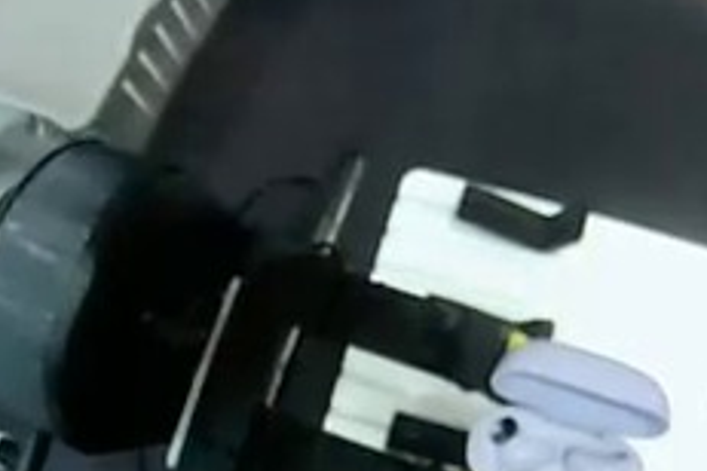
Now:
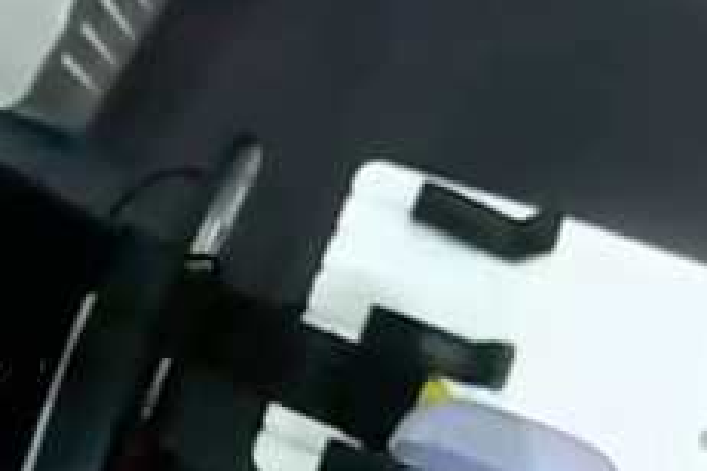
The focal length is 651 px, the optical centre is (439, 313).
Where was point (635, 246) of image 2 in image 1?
[650, 234]
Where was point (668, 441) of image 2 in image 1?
[687, 399]
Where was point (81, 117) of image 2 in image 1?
[138, 140]
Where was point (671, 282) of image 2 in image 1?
[682, 264]
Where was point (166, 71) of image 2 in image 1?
[213, 95]
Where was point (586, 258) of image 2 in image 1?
[609, 246]
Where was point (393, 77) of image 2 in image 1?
[427, 95]
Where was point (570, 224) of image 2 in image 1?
[594, 218]
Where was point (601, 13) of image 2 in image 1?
[607, 30]
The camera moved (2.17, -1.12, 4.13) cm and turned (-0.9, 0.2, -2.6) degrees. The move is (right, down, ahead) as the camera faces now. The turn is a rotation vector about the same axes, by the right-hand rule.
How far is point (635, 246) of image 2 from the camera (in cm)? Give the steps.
Match in image 1: (650, 234)
Lens distortion: too large to triangulate
Depth by eye ≈ 29.2 cm
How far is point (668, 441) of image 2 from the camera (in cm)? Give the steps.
Match in image 1: (687, 399)
Lens distortion: too large to triangulate
Depth by eye ≈ 27.6 cm
